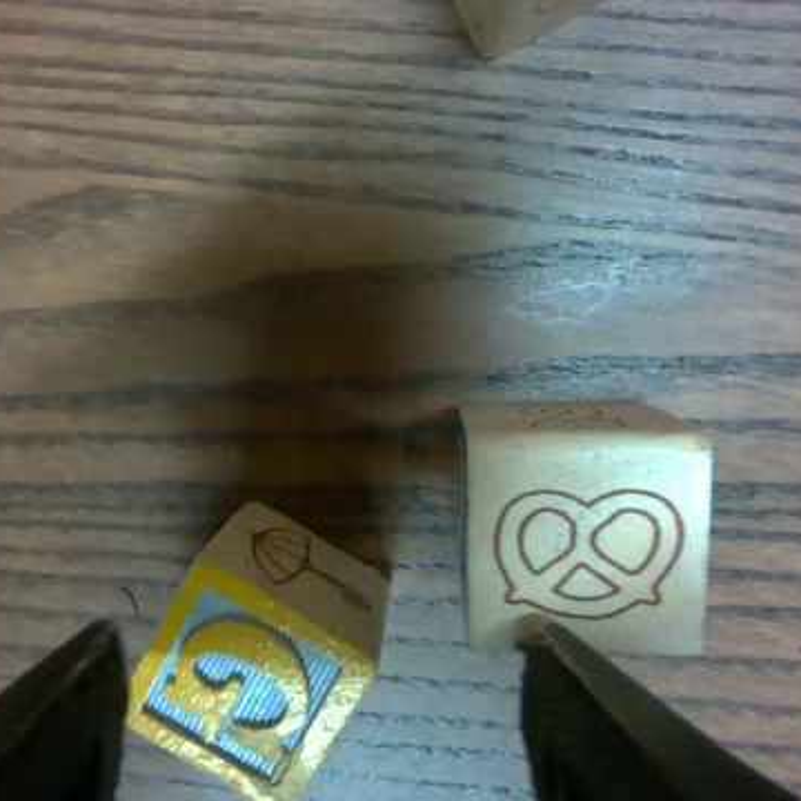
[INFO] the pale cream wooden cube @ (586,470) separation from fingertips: 4cm
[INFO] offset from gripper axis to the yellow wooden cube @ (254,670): 1cm to the left and 0cm down
